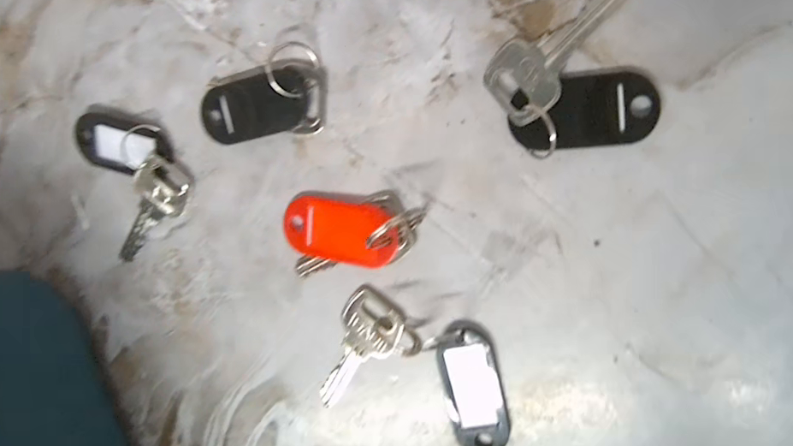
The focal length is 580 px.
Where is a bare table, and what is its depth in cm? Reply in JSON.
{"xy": [776, 290], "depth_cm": 18.3}
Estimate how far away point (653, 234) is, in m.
0.19
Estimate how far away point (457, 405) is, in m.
0.22
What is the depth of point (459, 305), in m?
0.21
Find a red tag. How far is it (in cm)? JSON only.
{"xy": [340, 226], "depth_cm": 22.0}
